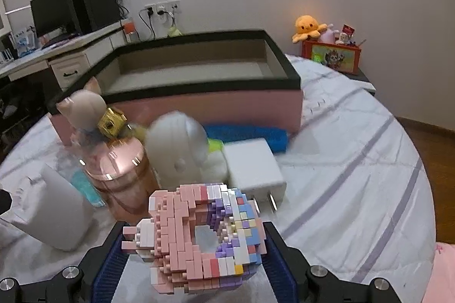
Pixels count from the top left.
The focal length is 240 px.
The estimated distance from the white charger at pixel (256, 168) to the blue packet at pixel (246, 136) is 4.9 centimeters.
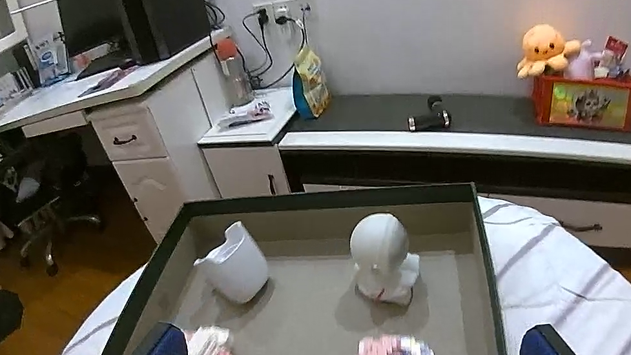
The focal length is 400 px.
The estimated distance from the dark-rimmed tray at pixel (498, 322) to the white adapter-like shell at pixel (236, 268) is 20.2 centimeters.
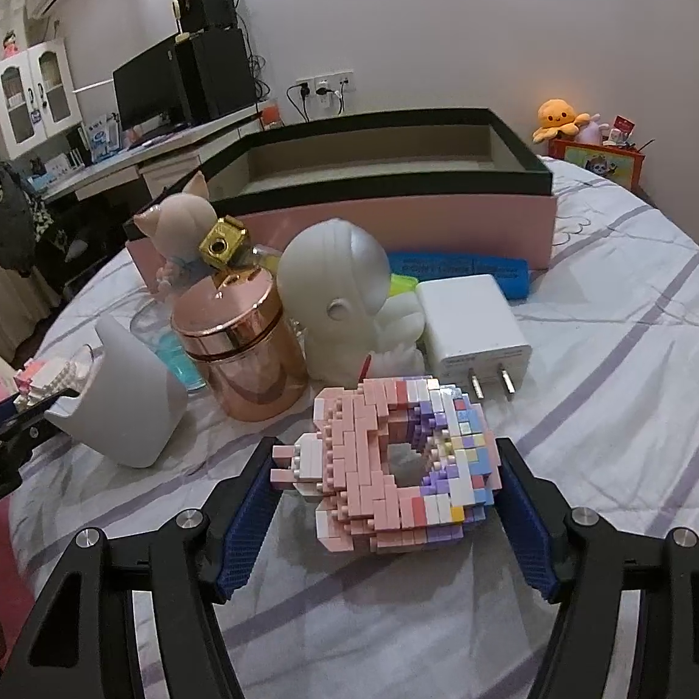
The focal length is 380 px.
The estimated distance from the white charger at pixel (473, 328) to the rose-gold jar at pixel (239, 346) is 8.9 centimeters.
